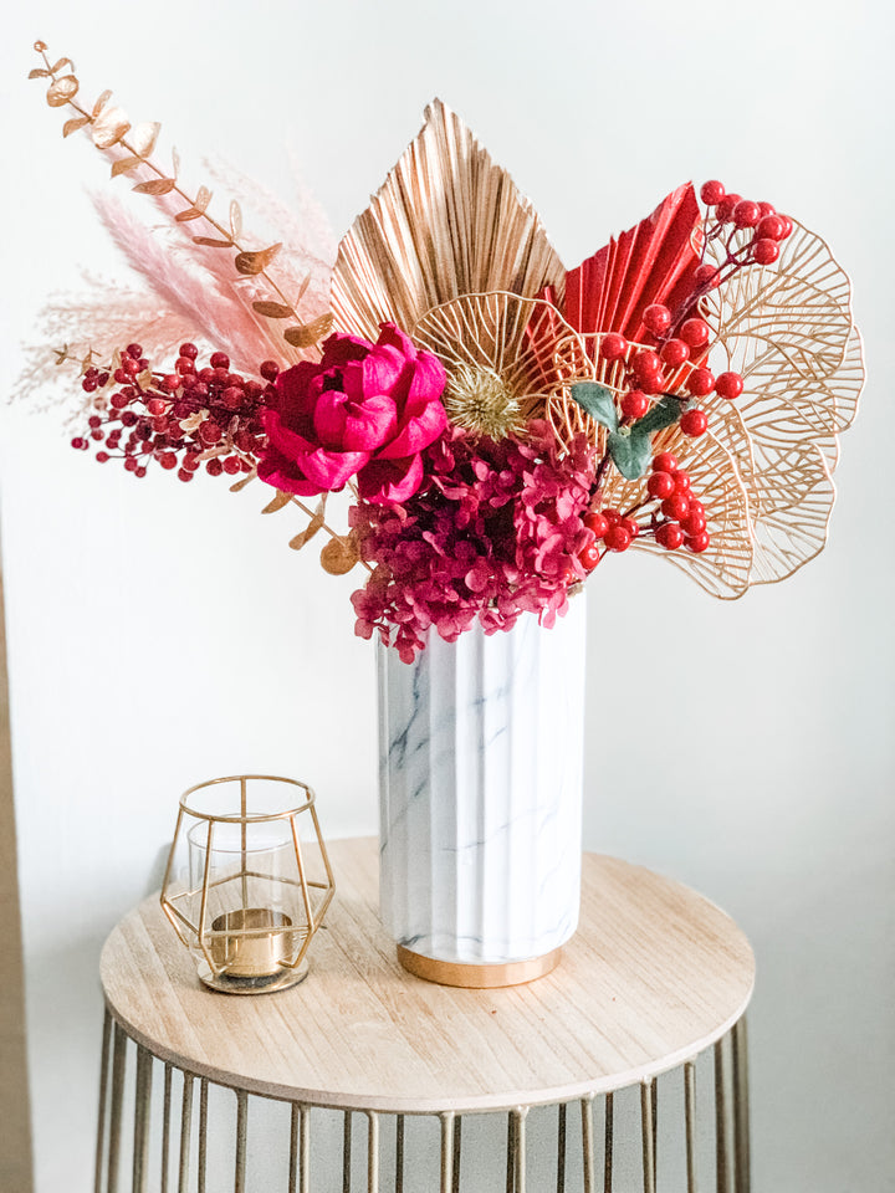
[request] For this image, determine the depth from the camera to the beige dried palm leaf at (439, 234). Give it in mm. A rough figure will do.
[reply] 935 millimetres from the camera.
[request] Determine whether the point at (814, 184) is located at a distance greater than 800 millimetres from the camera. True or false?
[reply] True
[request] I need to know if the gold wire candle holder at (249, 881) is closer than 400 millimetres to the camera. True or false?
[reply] False
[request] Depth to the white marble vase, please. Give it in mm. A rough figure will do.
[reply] The depth is 977 millimetres.
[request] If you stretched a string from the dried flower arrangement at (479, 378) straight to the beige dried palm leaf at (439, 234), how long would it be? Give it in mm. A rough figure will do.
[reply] Estimated: 80 millimetres.
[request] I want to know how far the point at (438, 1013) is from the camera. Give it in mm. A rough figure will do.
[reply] Its depth is about 984 millimetres.
